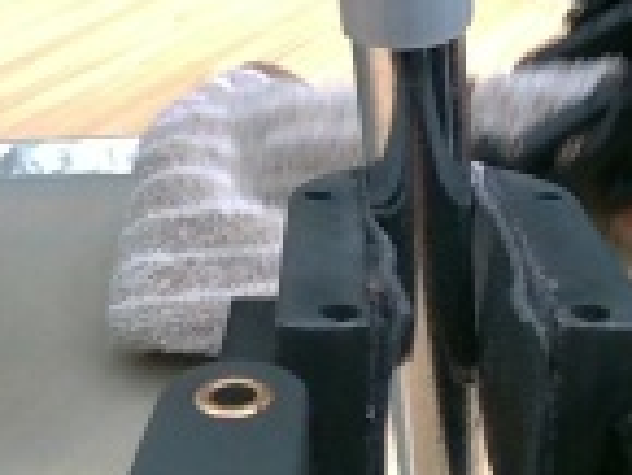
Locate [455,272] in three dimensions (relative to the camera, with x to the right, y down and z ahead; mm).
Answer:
(14, 3, 97)

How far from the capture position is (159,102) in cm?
43.6

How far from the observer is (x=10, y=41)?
51.1 cm

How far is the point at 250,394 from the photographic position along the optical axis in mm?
75

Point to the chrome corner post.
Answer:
(433,329)

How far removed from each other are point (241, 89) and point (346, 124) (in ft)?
0.123

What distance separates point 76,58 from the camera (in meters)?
0.487

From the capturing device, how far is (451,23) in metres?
0.086

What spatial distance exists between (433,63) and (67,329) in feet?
0.798

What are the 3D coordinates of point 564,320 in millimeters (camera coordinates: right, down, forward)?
(20, 7, 76)

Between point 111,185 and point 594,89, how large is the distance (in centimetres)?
21.1

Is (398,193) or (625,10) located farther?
(625,10)

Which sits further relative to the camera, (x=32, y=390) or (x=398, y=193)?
(x=32, y=390)

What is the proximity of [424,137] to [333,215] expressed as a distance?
0.013 metres

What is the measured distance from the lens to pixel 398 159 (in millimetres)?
92

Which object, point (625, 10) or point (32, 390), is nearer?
point (625, 10)

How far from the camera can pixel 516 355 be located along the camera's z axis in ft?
0.277

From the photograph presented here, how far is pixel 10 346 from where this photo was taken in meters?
0.304
